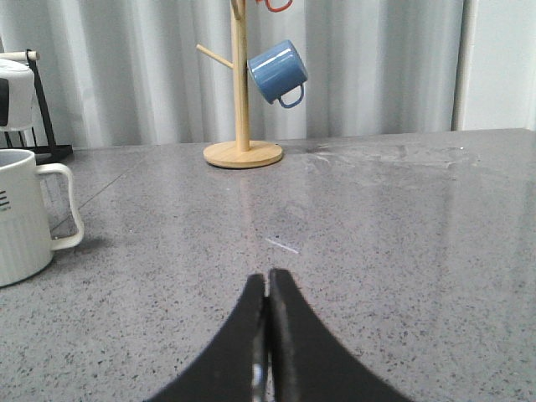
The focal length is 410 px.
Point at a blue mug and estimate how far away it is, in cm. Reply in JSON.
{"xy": [278, 71], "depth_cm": 58.4}
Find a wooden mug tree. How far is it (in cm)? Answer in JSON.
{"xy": [240, 154], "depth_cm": 63.8}
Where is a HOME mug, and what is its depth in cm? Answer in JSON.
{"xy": [27, 244], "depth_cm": 33.3}
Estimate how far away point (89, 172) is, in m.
0.63
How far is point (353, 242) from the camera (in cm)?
37.2
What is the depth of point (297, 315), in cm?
8.7
